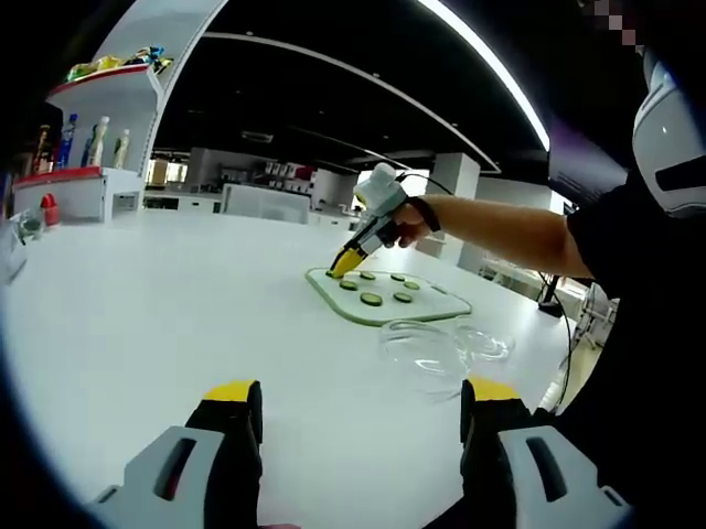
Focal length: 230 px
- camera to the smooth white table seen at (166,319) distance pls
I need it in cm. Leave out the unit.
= 16.3
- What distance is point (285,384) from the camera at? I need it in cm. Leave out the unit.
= 14.8
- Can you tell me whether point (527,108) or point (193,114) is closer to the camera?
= point (527,108)
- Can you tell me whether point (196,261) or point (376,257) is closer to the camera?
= point (196,261)
